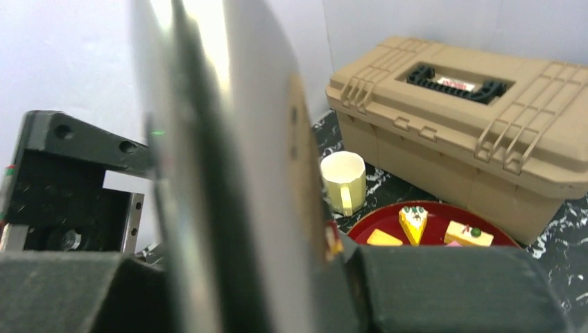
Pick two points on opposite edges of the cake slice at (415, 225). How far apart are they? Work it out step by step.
True span ≈ 4.2 cm
Opposite edges: (401, 225), (425, 225)
Span in the image = 425 - 401 = 24 px
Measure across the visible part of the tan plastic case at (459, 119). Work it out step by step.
True span ≈ 27.8 cm
Opposite edges: (447, 201), (471, 50)
Span in the image = sqrt((471 - 447)^2 + (201 - 50)^2) = 153 px
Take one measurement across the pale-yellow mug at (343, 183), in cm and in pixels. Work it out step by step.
True span ≈ 12.1 cm
Opposite edges: (342, 151), (344, 215)
Span in the image = sqrt((344 - 342)^2 + (215 - 151)^2) = 64 px
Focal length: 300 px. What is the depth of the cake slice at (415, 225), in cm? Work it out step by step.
Distance from the camera = focal length * true span / span in the image = 300 * 4.2 / 24 = 52.5 cm
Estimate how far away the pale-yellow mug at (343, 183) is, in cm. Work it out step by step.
Distance from the camera = focal length * true span / span in the image = 300 * 12.1 / 64 = 56.7 cm
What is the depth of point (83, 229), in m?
0.178
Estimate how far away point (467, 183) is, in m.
0.496
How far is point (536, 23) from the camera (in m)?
0.493
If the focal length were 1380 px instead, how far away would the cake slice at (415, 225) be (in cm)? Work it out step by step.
Distance from the camera = focal length * true span / span in the image = 1380 * 4.2 / 24 = 241.5 cm
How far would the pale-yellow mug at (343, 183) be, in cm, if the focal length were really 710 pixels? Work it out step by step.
Distance from the camera = focal length * true span / span in the image = 710 * 12.1 / 64 = 134.2 cm
